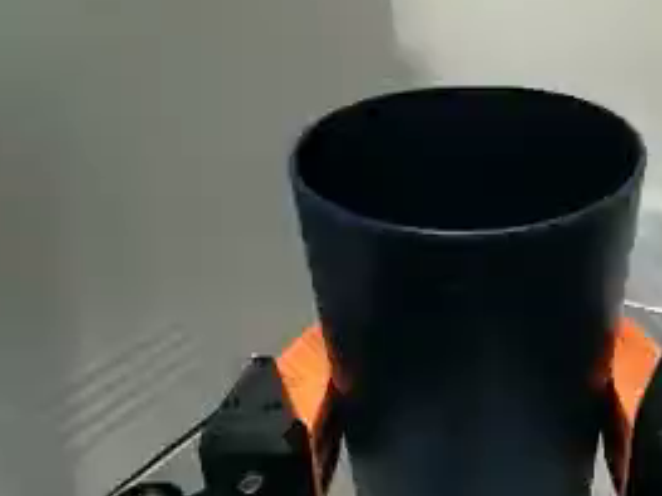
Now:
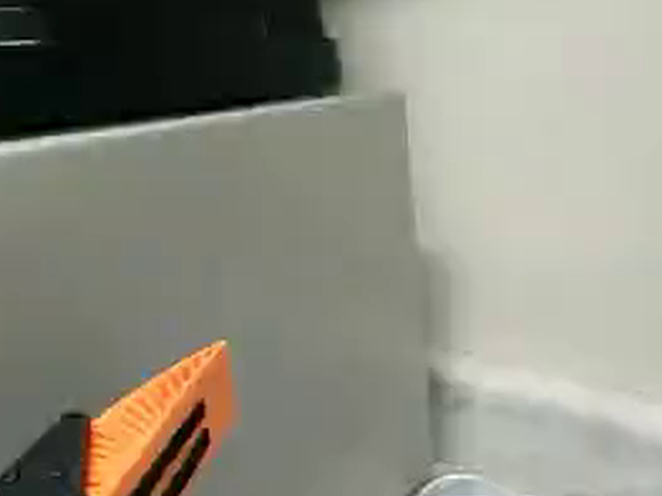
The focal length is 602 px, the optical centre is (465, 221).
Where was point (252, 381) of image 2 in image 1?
[228, 112]
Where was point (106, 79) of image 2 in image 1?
out of view
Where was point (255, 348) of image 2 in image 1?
[229, 79]
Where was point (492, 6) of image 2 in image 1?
out of view
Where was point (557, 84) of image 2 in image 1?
out of view
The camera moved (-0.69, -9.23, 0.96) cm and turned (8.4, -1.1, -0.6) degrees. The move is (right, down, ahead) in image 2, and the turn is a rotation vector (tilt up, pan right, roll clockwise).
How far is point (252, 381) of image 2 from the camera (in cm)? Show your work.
Same point in image 1: (228, 112)
Lens distortion: small
Corrected for the turn = (228, 112) rotated by (-8.4, 1.1, 0.6) degrees = (246, 200)
Disparity in y = 200 - 381 = -181 px
Pixels from centre = 200 - 221 = -21 px
Depth = (focal length * move down - pixels from centre * move ahead) / disparity = (602 * (-9.23) - (-21) * 0.96) / (-181) = (-5556.46 - (-20.16)) / (-181) = -5536.3 / (-181) = 30.6 cm
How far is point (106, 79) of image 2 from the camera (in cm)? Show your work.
Same point in image 1: out of view, so can't triangulate
Depth by eye ≈ 26.1 cm
